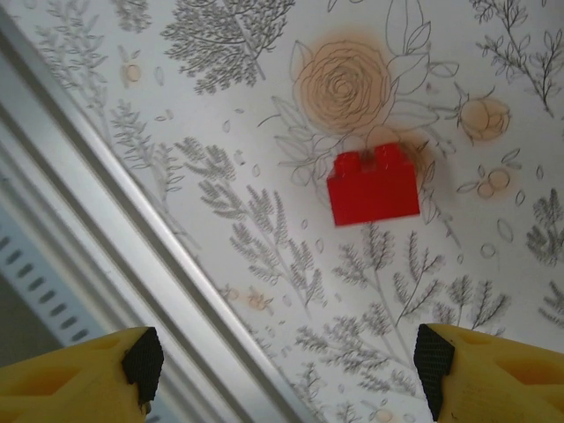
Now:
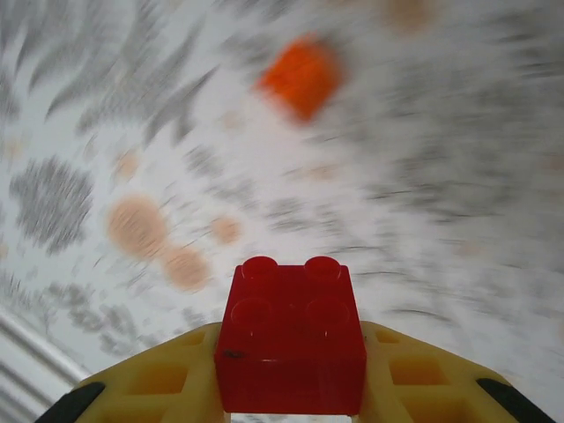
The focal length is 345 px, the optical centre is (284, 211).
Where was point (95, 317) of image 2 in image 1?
[234, 199]
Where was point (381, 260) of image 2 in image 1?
out of view
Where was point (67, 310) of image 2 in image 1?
[198, 180]
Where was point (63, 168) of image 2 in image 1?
out of view
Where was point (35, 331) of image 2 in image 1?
[148, 197]
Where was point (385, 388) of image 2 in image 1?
on the gripper
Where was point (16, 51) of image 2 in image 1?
out of view
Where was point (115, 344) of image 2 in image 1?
[249, 241]
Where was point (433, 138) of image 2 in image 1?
out of view
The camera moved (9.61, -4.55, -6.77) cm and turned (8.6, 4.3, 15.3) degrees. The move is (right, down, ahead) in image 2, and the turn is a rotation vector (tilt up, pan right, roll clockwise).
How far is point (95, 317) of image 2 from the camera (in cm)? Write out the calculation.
In image 1: (234, 199)
Lens distortion: small
With the camera's turn undone = (234, 199) rotated by (-8.6, -4.3, -15.3) degrees = (212, 268)
Shift in x = 212 - 95 = 117 px
Pixels from centre = 212 - 284 = -72 px
Depth = (focal length × move right - pixels from centre × move ahead) / shift = (345 × 9.61 - (-72) × (-6.77)) / 117 = (3315.45 - 487.44) / 117 = 2828.01 / 117 = 24.2 cm
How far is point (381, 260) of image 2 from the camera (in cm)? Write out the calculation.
In image 1: out of view, so can't triangulate
Depth ≈ 21.0 cm
